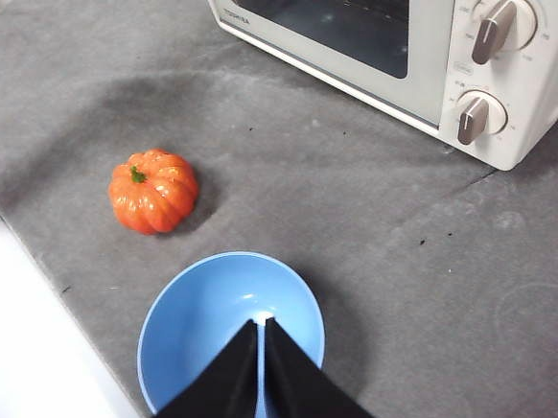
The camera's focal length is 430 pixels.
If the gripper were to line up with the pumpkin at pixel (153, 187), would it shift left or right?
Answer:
Left
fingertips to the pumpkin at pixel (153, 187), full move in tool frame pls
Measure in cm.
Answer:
Left: 9.5 cm, then down: 3.4 cm, then forward: 27.3 cm
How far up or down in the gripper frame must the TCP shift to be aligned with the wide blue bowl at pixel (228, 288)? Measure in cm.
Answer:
Down: 10.4 cm
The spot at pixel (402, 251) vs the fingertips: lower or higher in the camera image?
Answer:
Higher
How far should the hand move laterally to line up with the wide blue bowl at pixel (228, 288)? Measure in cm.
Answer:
Left: 2.6 cm
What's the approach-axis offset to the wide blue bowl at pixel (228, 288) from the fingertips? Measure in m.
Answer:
0.212 m
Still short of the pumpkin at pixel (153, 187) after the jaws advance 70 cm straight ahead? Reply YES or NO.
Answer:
NO
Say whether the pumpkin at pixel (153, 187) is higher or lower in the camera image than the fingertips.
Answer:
Higher
